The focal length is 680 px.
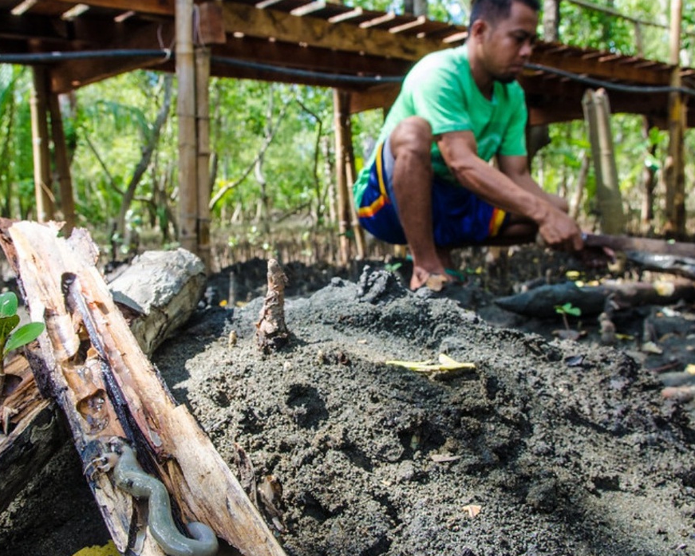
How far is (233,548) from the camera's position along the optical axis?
4.01 ft

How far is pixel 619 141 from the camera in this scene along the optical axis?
63.2 feet

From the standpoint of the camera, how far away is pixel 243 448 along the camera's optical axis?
1.68 meters

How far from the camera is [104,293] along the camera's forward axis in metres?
1.92

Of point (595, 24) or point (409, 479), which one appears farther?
point (595, 24)

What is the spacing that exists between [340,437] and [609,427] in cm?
93

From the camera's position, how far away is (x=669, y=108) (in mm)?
8180

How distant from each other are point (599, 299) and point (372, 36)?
2776 millimetres

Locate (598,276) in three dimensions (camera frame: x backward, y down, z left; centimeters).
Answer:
(-568, -1, -209)

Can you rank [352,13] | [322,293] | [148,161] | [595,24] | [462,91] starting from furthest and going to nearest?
[595,24], [148,161], [352,13], [462,91], [322,293]

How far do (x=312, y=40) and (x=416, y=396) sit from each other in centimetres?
380

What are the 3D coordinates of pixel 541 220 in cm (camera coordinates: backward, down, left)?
(-346, -29, -99)

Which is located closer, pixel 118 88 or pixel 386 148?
pixel 386 148

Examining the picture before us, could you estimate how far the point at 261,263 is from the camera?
5.59 m

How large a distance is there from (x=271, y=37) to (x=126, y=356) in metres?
3.65

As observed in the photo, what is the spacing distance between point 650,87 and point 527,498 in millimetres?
7467

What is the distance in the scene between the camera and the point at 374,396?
186 cm

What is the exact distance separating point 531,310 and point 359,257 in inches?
100

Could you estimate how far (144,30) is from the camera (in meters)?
4.80

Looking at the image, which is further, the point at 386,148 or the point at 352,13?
the point at 352,13

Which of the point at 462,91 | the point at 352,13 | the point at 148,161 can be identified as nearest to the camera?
the point at 462,91

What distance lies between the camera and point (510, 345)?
2424 mm

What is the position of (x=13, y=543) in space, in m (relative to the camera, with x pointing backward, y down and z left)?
(-1.59, 0.62, 0.78)
